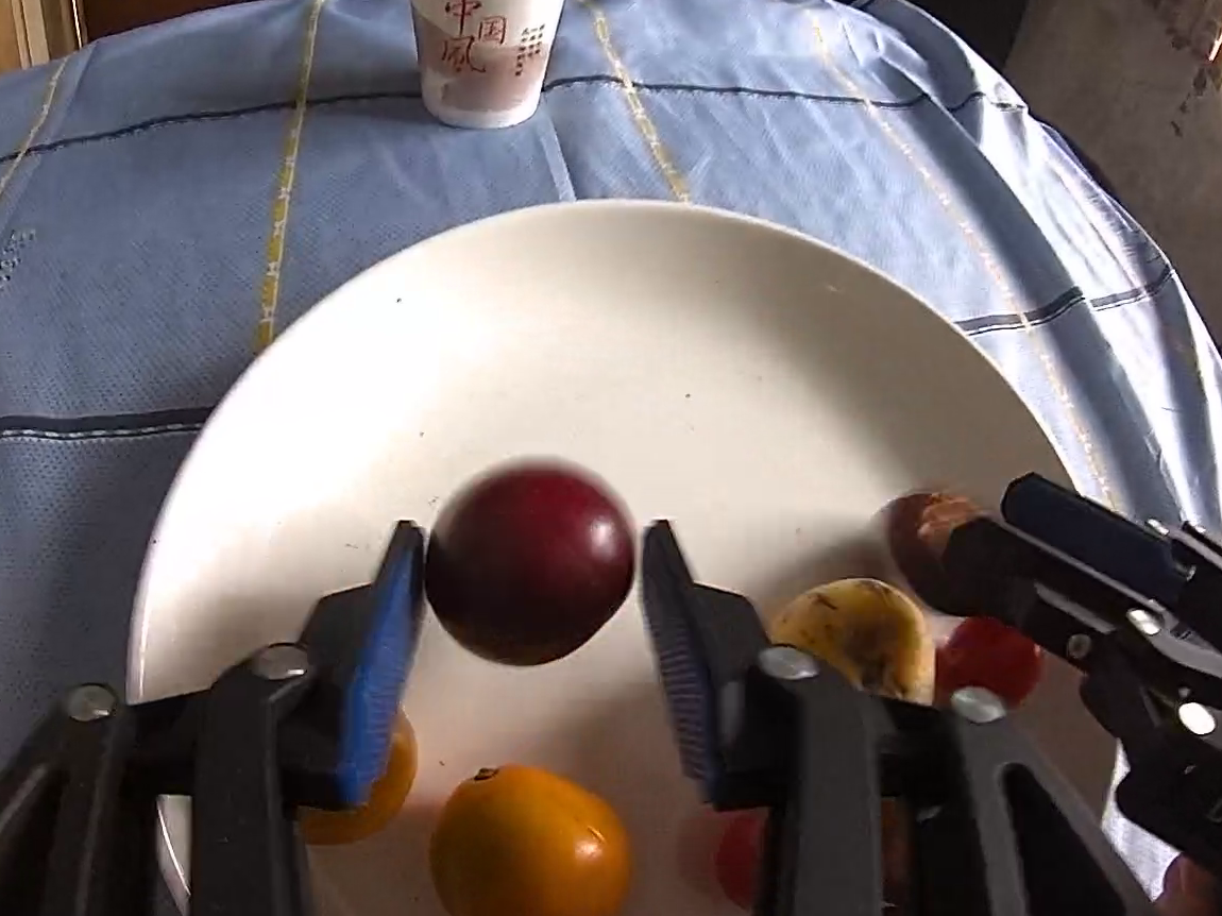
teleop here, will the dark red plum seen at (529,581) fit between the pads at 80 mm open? Yes
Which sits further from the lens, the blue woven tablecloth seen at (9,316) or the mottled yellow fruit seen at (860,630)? blue woven tablecloth
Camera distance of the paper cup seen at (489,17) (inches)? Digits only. 8.7
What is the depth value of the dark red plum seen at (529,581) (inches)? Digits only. 4.0
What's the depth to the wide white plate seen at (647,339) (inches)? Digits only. 7.7
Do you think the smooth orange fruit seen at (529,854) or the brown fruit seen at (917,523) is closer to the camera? smooth orange fruit
